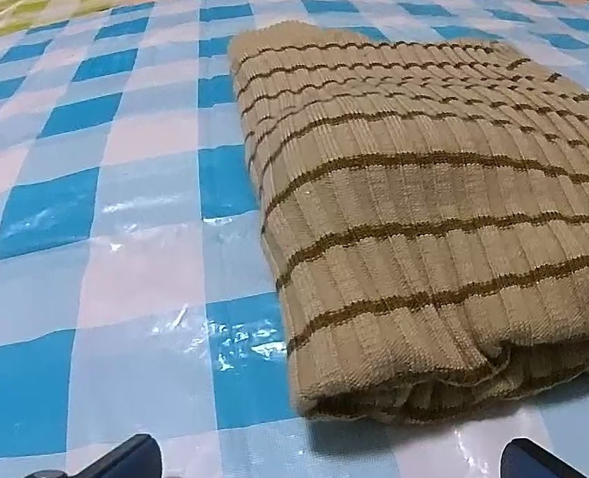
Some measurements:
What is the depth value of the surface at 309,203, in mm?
approx. 183 mm
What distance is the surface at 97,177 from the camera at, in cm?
approx. 29 cm
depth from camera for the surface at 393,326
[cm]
approx. 15 cm
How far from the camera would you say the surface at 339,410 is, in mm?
approx. 156 mm
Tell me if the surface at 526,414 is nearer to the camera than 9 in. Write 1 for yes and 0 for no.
1
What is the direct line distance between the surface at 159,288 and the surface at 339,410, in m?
approx. 0.10 m
